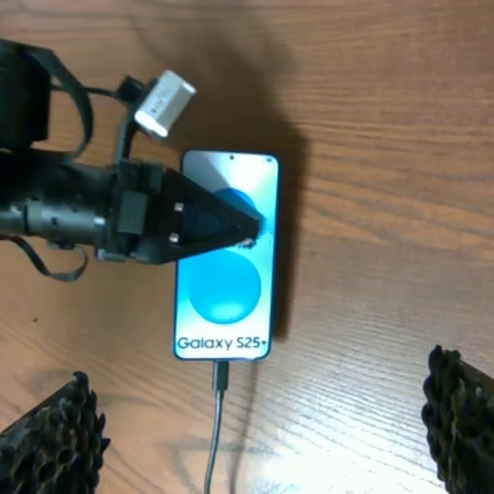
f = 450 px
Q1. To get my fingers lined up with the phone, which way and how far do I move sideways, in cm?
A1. left: 1.8 centimetres

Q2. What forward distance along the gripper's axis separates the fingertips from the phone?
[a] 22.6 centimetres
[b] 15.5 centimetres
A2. a

